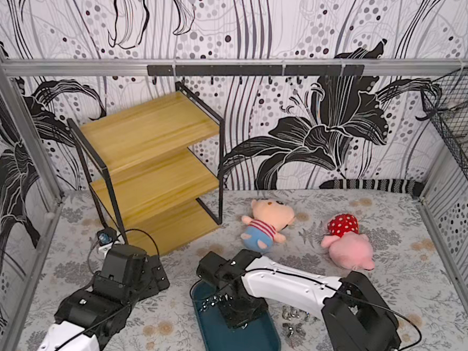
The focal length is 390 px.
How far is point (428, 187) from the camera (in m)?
1.229
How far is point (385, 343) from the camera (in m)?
0.582
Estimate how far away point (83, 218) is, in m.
1.176
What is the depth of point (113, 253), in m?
0.586
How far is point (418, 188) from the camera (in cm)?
124.6
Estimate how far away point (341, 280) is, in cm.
59.0
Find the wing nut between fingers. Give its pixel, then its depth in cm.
(293, 329), 92.8 cm
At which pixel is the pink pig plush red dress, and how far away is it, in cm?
(354, 250), 100.3 cm
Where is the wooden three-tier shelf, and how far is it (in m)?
(155, 168), 1.065 m
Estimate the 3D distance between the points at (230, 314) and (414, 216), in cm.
68.3
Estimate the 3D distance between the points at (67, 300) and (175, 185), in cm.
53.4
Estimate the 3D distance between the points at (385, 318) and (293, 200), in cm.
67.5
